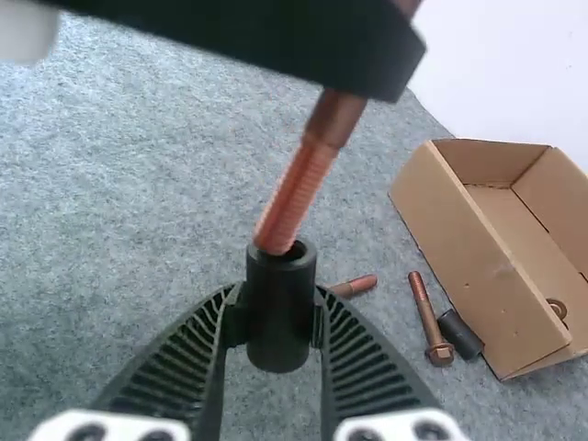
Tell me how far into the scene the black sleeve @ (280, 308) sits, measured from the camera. 11.2 centimeters.
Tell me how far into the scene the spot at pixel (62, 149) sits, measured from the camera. 29.9 centimeters.
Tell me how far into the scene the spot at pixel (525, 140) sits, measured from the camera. 46.0 centimeters.
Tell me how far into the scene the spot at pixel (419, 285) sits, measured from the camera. 32.6 centimeters.
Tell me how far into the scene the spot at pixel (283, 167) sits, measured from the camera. 37.0 centimeters.
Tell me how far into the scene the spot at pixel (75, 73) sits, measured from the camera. 35.3 centimeters.
